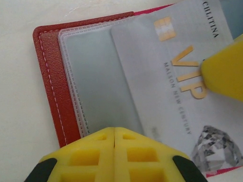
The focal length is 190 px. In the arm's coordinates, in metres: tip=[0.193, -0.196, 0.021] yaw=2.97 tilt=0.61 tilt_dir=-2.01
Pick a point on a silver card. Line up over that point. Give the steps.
Silver card: at (159, 92)
Going straight down, the gripper lands at: (111, 133)
Offset right in the image ≈ 0.025 m
Offset up in the image ≈ 0.023 m
Image right, in the arm's axes = (cos(yaw), sin(yaw)) = (cos(2.97), sin(2.97)) = (-0.985, 0.171)
Image up, in the arm's axes = (-sin(yaw), cos(yaw)) = (-0.171, -0.985)
Move = offset right · image right + offset up · image up = 0.025 · (-0.985, 0.171) + 0.023 · (-0.171, -0.985) = (-0.029, -0.018) m
Goal = tip + move = (0.193, -0.196) + (-0.029, -0.018) = (0.164, -0.214) m
Length of the move = √((-0.029)² + (-0.018)²) = 0.034 m
Lined up before the move (within 0.02 m)? 0.034 ≥ 0.02, so no
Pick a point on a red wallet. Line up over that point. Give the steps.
Red wallet: at (52, 92)
Going straight down, the gripper lands at: (111, 133)
Offset right in the image ≈ -0.031 m
Offset up in the image ≈ 0.023 m
Image right, in the arm's axes = (cos(yaw), sin(yaw)) = (cos(2.97), sin(2.97)) = (-0.985, 0.171)
Image up, in the arm's axes = (-sin(yaw), cos(yaw)) = (-0.171, -0.985)
Move = offset right · image right + offset up · image up = -0.031 · (-0.985, 0.171) + 0.023 · (-0.171, -0.985) = (0.027, -0.028) m
Goal = tip + move = (0.193, -0.196) + (0.027, -0.028) = (0.220, -0.224) m
Length of the move = √(0.027² + (-0.028)²) = 0.039 m
Lined up before the move (within 0.02 m)? 0.039 ≥ 0.02, so no
